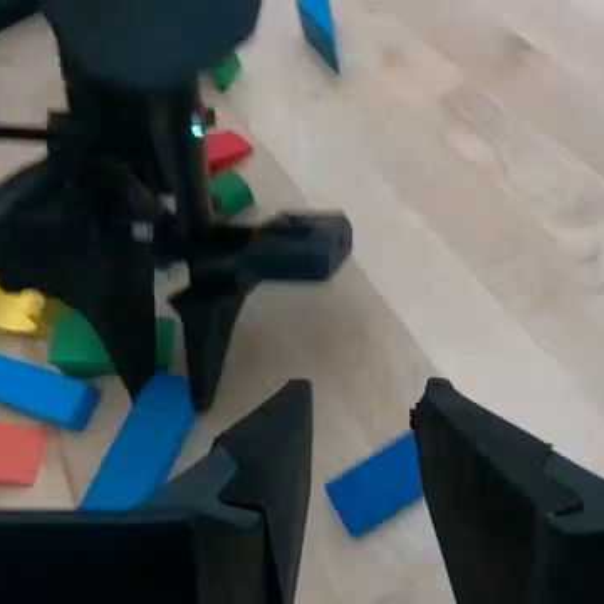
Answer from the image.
**Question:** If this photo were printed mirror-reversed across a two-page spread, which page would the long blue block near (136, 452) be on, right or left?
**Answer:** right

**Question:** If the robot turned its wrist camera as little as possible so that the long blue block near (136, 452) just slipped out of view, would it turn right or left?
**Answer:** right

